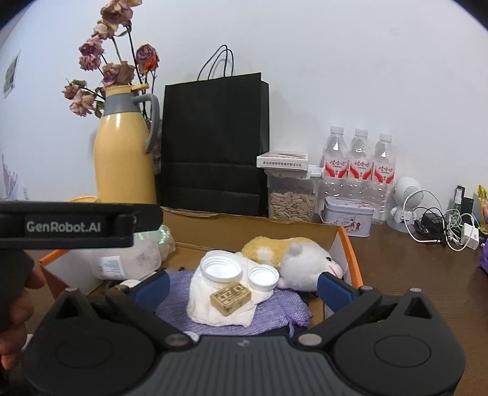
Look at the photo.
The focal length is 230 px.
Q1. Give me the longest visible dimension of the small tan block at (231, 298).
1) 3.4 centimetres 2) 8.3 centimetres 3) 5.3 centimetres
A1. 1)

Q2. From where the camera stands, is the yellow-and-white plush toy at (293, 254) or the white cloth at (218, 316) closer?
1) the white cloth 2) the yellow-and-white plush toy
A2. 1)

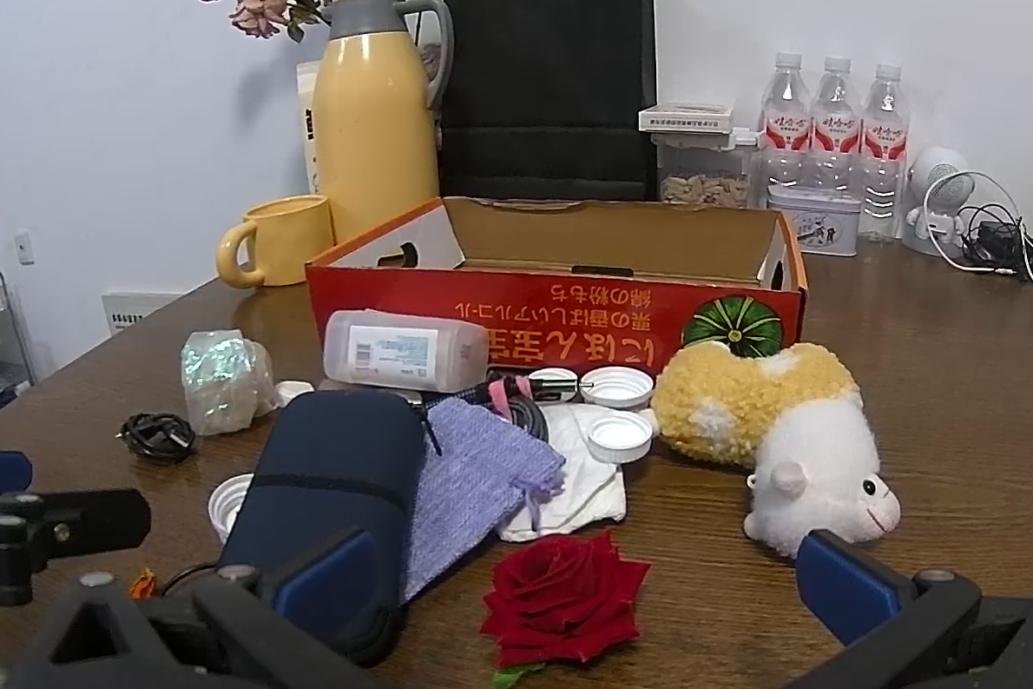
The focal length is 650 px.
Q3. From where the camera stands, is the red box at (554, 311) or the red rose at (562, 602) closer?
1) the red box 2) the red rose
A3. 2)

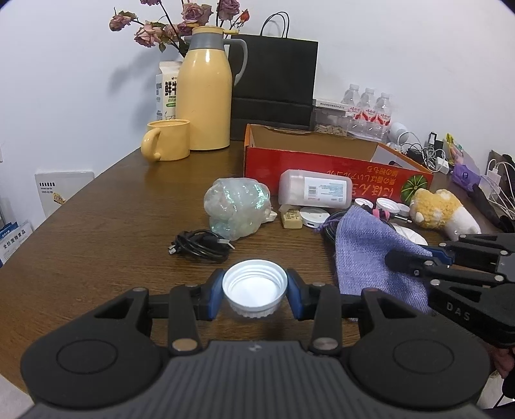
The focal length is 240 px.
Q4. From where the camera stands, is the printed label at (317, 191) or the grey collar at (207, 42) closer?
1) the grey collar 2) the printed label
A4. 2)

